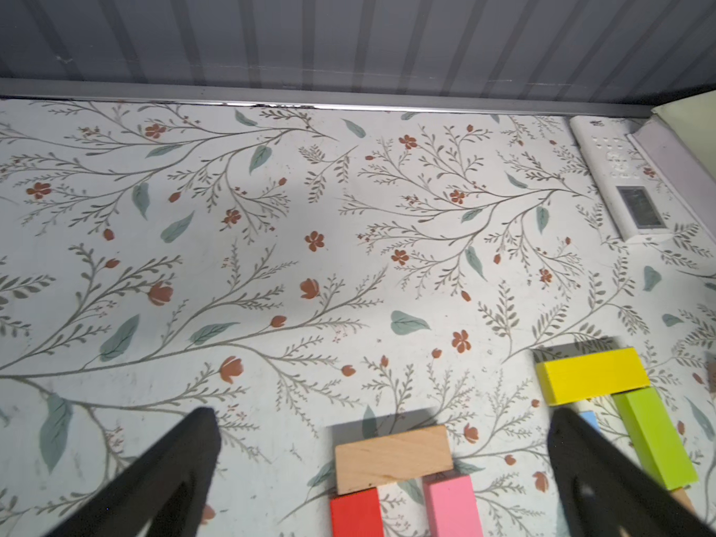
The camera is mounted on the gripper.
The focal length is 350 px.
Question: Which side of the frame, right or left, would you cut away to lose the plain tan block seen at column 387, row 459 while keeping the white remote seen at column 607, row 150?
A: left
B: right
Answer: A

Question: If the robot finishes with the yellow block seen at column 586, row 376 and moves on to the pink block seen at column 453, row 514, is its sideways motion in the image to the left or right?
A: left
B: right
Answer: A

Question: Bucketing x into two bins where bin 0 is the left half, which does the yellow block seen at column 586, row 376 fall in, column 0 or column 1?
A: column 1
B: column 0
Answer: A

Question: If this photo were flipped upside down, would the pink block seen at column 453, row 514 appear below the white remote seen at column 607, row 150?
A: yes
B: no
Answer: B

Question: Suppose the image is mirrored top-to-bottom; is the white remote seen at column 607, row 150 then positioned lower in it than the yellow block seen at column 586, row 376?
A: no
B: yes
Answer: B

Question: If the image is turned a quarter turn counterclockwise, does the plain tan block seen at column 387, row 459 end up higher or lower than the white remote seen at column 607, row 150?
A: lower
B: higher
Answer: A

